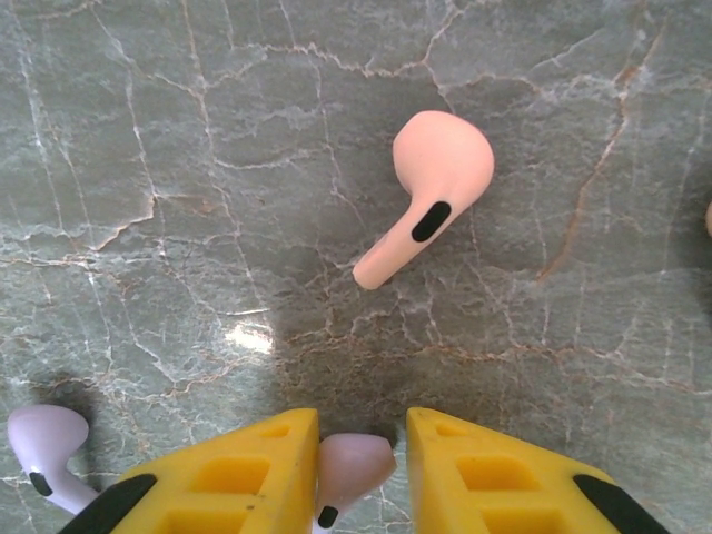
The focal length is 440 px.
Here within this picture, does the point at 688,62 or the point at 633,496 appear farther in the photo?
the point at 633,496

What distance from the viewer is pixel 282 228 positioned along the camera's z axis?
0.084m

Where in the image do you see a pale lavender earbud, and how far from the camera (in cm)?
(350, 468), 8.7 cm

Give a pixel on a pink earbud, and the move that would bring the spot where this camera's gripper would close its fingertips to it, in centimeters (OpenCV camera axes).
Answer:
[429, 211], offset (1.0, -4.3, -2.7)

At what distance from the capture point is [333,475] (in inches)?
3.41

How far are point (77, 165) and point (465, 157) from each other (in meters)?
0.076

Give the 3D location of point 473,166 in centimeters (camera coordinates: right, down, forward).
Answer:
(1.7, -1.5, 6.6)

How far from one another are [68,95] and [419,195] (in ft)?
0.231

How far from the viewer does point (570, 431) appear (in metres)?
0.087

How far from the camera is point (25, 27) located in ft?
0.262

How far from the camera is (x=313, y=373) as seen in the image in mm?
92

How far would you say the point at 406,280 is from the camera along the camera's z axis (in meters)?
0.083

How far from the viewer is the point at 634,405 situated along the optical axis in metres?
0.084

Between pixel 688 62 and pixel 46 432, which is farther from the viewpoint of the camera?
pixel 46 432

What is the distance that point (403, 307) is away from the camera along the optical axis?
0.085 meters

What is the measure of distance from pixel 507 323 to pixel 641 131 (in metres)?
0.040

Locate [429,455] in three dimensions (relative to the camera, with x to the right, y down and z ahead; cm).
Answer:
(1.1, 3.1, 7.0)
